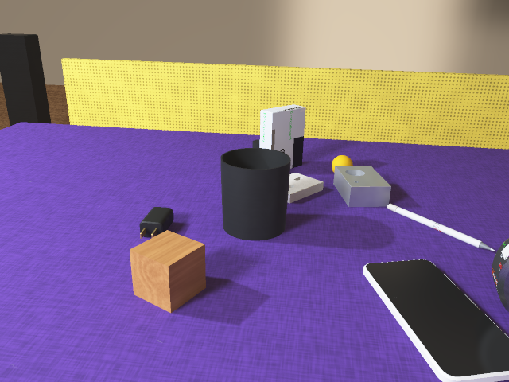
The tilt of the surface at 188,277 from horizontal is 90 degrees.
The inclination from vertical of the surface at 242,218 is 2 degrees.
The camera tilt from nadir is 68 degrees.
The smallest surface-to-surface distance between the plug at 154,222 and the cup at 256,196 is 6 cm.
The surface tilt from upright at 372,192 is 0 degrees.
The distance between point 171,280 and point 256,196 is 15 cm.
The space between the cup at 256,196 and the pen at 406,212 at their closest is 15 cm.
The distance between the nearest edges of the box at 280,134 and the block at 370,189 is 9 cm.
